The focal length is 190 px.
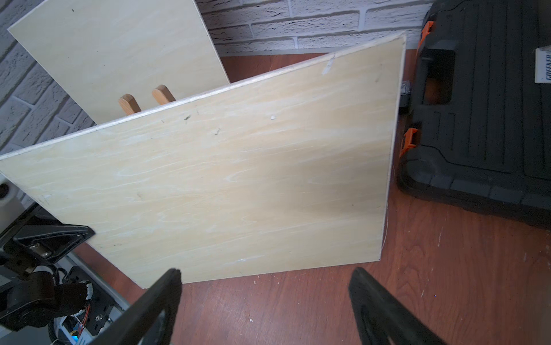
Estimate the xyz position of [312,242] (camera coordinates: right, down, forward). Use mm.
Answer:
(69, 102, 290)

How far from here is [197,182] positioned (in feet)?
0.733

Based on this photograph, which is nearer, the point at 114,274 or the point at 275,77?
the point at 275,77

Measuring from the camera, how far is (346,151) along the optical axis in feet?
0.629

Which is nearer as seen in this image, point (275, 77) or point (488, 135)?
point (275, 77)

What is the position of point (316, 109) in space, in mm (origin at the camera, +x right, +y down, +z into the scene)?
(43, -49, 168)

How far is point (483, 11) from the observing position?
316mm

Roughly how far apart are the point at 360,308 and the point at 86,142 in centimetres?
26.3

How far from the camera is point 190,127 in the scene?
0.182 metres

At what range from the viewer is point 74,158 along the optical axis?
0.209m

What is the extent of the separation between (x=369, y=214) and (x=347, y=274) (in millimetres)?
133

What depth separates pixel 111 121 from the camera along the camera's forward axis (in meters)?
0.185

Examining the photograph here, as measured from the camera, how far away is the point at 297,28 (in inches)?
20.32

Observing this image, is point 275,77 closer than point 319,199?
Yes

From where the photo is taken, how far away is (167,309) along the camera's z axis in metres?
0.084

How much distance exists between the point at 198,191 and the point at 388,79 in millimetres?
214

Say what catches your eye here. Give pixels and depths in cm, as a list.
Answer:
- black tool case [482, 104]: 27.1 cm

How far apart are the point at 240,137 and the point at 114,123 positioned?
0.120 meters
